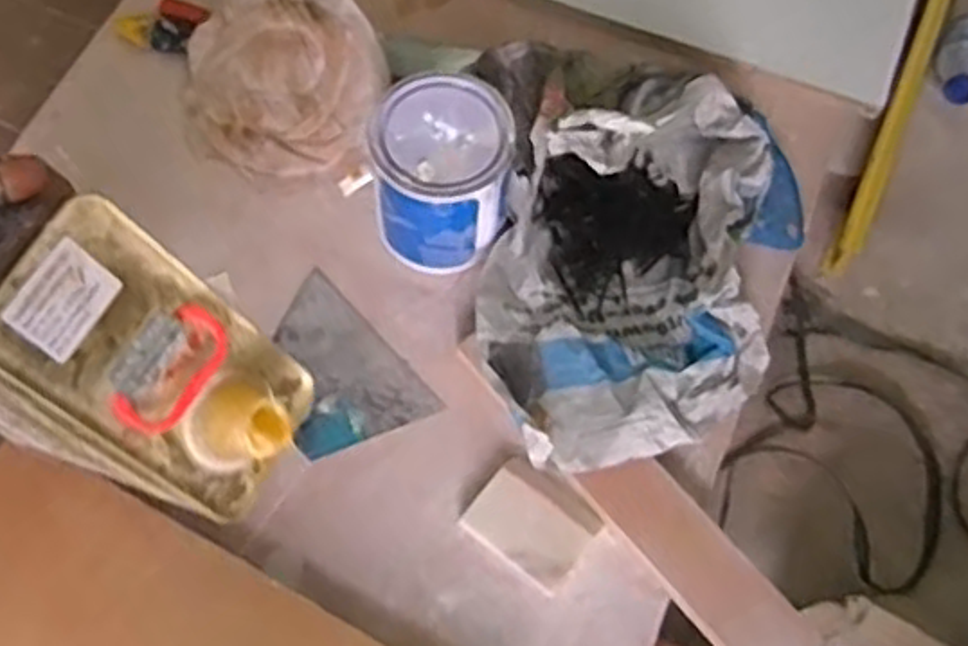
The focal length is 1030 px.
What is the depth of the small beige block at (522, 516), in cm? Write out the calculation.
Edge pixels: (482, 486), (581, 559)
Physical size: about 8.3 cm
Size in the image = sqrt((581 - 482)^2 + (559 - 486)^2) = 123 px
Depth = focal length * physical size / size in the image = 1030 * 8.3 / 123 = 69.5 cm
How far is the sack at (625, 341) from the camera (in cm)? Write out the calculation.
Edge pixels: (597, 108), (597, 469)
Physical size: about 25.3 cm
Size in the image = 469 - 108 = 361 px
Depth = focal length * physical size / size in the image = 1030 * 25.3 / 361 = 72.2 cm
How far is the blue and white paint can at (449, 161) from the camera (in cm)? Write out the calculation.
Edge pixels: (437, 71), (437, 275)
Physical size: about 14.9 cm
Size in the image = 275 - 71 = 204 px
Depth = focal length * physical size / size in the image = 1030 * 14.9 / 204 = 75.2 cm
